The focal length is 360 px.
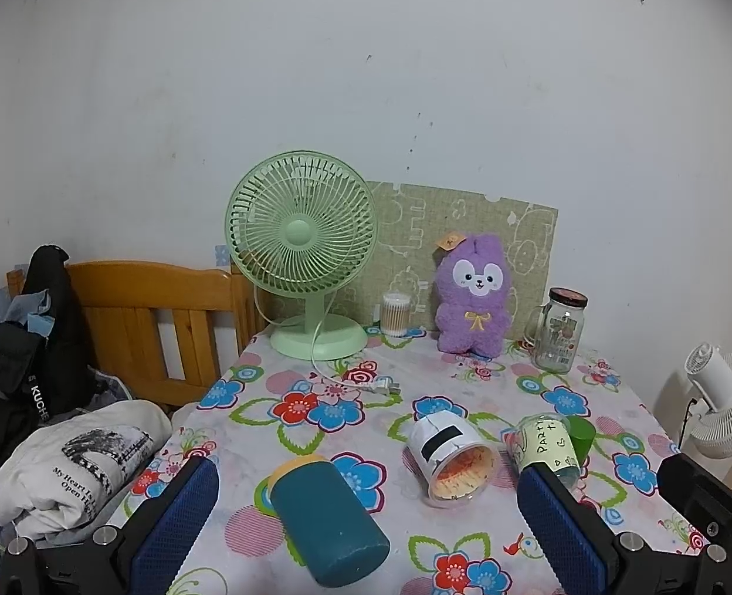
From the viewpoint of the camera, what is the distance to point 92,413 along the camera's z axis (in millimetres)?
552

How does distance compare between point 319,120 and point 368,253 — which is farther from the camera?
point 319,120

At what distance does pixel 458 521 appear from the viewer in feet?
0.93

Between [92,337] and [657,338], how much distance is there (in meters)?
1.48

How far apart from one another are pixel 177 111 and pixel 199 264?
357mm

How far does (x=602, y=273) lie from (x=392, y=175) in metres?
0.49

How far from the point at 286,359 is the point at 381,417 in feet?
0.69

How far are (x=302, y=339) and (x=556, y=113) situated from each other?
2.164ft

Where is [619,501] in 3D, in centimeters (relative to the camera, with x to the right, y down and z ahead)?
(29.0, 21.6, 28.3)

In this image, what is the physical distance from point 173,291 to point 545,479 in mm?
792

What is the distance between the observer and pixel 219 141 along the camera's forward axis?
65.3cm

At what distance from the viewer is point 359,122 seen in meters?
0.63

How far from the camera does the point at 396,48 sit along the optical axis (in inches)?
22.70

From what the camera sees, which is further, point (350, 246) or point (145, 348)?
point (145, 348)

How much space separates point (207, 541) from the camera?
0.786 feet

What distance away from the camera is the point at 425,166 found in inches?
25.45

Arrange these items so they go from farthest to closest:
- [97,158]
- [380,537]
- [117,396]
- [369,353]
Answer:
[117,396], [97,158], [369,353], [380,537]

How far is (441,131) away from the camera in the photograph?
0.62 metres

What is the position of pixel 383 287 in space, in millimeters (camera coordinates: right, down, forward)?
(34, -19, 723)

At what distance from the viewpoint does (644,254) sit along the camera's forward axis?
63.3cm

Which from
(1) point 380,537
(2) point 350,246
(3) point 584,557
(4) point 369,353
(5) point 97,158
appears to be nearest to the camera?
(3) point 584,557

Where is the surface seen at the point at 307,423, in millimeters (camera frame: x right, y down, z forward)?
(-74, 154, 423)

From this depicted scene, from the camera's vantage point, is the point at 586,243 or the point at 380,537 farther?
the point at 586,243
